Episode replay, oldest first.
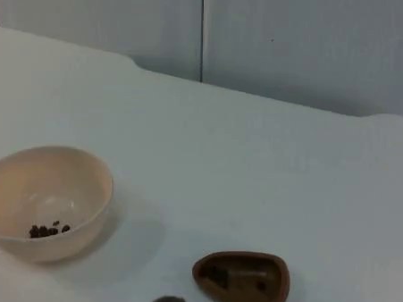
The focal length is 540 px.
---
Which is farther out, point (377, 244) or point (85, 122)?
point (85, 122)

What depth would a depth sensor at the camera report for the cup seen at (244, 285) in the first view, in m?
0.534

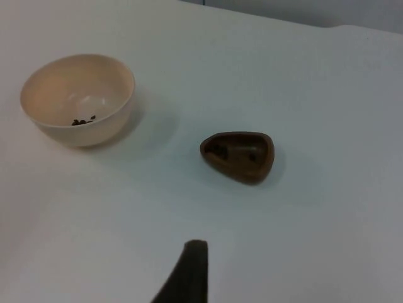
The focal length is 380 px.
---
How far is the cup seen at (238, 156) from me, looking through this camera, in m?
0.496

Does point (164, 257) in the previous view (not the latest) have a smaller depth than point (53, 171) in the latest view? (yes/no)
no

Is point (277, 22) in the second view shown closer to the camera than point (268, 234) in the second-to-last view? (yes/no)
no

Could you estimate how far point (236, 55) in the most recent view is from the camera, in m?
0.651

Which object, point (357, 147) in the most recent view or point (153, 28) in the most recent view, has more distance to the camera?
point (153, 28) in the most recent view

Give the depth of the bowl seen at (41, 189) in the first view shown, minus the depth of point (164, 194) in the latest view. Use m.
0.148

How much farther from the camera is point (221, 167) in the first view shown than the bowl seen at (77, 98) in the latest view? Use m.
0.133

